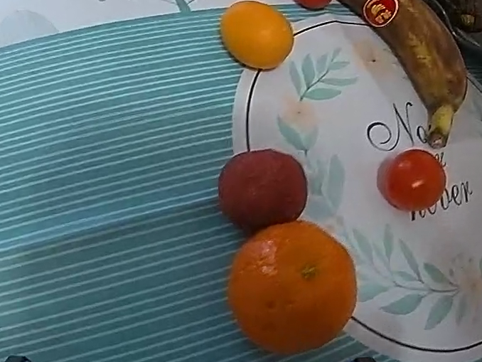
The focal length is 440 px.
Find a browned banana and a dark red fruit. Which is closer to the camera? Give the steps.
Browned banana: at (419, 38), depth: about 19.8 cm
Dark red fruit: at (260, 183), depth: about 14.9 cm
Depths: 14.9 < 19.8
Closer: dark red fruit
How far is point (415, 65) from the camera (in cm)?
20.6
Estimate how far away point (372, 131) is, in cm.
20.0
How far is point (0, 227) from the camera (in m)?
0.164
